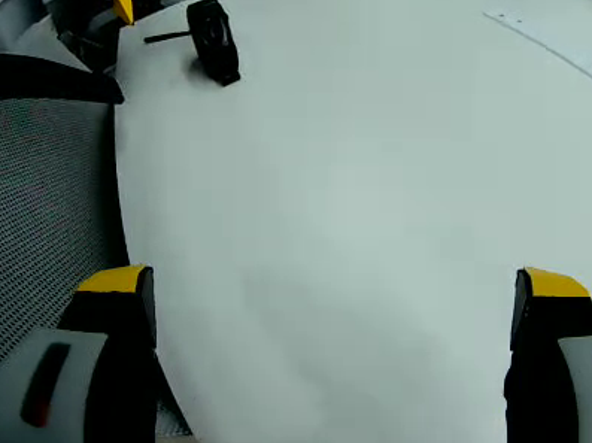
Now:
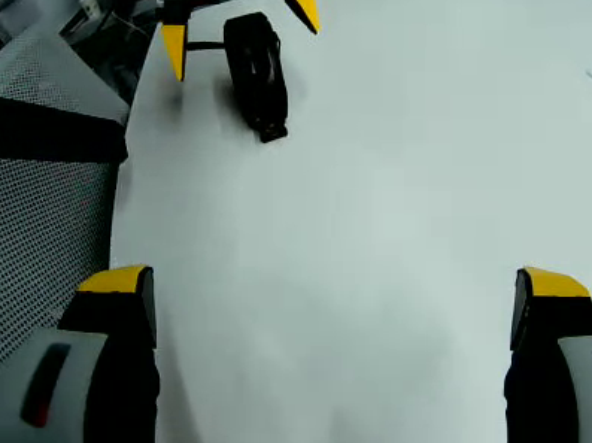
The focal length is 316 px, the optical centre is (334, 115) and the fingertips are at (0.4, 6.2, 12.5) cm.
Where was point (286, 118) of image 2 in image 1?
[238, 66]
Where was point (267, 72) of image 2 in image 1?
[222, 36]
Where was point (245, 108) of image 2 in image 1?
[207, 64]
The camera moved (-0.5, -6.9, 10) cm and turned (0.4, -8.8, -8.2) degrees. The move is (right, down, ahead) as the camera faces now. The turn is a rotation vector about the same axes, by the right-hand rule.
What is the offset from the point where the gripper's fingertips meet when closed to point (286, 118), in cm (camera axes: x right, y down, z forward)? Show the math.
Same point in image 1: (238, 66)
Lens distortion: small
Corrected for the turn = (238, 66) rotated by (-0.4, 8.8, 8.2) degrees = (296, 60)
Parallax in y = 60 − 118 = -58 px
Pixels from centre = 60 − 115 = -55 px
Depth = (focal length × move down − pixels from centre × move ahead) / parallax = (316 × (-6.9) − (-55) × 10) / (-58) = (-2180.4 − (-550)) / (-58) = -1630.4 / (-58) = 28.1 cm
Right of the camera = (x − centre x) × depth / focal length = (286 − 334) × 28.1 / 316 = -4.3 cm
Down from the camera = (y − centre y) × depth / focal length = (118 − 115) × 28.1 / 316 = 0.3 cm
Offset = (right, down, depth) − fingertips = (-4.3, 0.3, 28.1) − (0.4, 6.2, 12.5) = (-4.7, -5.9, 15.6) cm
Between the fingers? no
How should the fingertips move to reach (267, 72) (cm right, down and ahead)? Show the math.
Same point in image 1: (222, 36)
Lens distortion: too large to triangulate
Estimated depth ≈ 26.5 cm
Right of the camera = (x − centre x) × depth / focal length = (267 − 334) × 26.5 / 316 = -5.6 cm
Down from the camera = (y − centre y) × depth / focal length = (72 − 115) × 26.5 / 316 = -3.6 cm
Offset = (right, down, depth) − fingertips = (-5.6, -3.6, 26.5) − (0.4, 6.2, 12.5) = (-6.0, -9.8, 14.0) cm
Between the fingers? no
